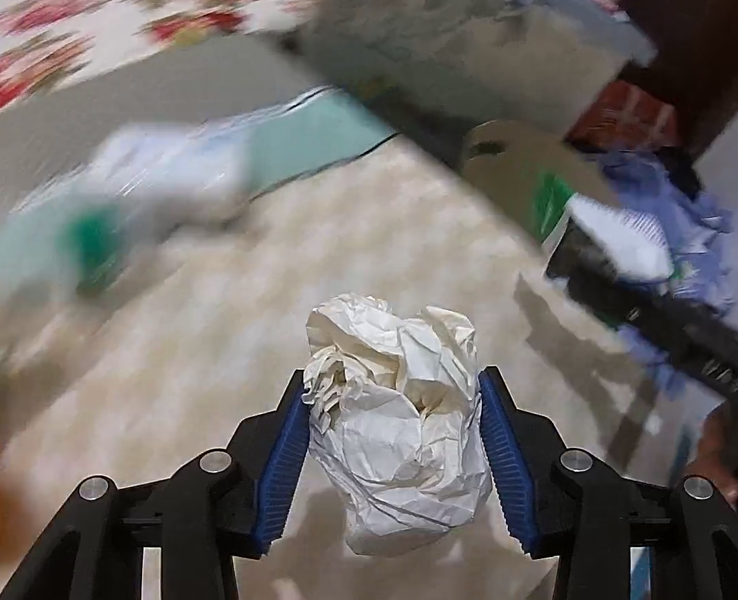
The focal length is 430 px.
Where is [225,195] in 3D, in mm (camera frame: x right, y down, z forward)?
(-78, -55, 215)

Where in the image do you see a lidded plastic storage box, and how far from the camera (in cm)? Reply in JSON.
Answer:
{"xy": [464, 15], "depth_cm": 40.0}

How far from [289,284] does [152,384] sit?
0.091m

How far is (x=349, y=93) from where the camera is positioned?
21.58 inches

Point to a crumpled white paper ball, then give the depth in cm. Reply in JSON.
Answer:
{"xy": [402, 424], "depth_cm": 9.4}

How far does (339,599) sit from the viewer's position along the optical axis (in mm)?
142

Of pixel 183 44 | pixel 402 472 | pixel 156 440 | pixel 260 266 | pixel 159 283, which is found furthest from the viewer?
pixel 183 44

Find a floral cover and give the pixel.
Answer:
(28, 8)

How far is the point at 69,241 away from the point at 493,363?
227mm

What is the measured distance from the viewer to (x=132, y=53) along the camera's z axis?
0.424 metres

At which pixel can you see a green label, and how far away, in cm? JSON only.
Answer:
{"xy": [94, 248], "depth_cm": 15.5}

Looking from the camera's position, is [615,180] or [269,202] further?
[615,180]

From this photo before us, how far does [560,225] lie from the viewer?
190mm

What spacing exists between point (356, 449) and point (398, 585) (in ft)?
0.348

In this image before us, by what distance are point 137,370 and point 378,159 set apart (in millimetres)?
233

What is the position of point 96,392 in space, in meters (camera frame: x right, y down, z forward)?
(-0.123, 0.043, 0.160)

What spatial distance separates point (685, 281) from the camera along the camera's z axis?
0.648m

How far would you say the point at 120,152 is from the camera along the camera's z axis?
0.199 meters

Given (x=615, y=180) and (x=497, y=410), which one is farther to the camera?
(x=615, y=180)

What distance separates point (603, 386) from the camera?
0.821 feet

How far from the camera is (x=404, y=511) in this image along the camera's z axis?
9.4 centimetres
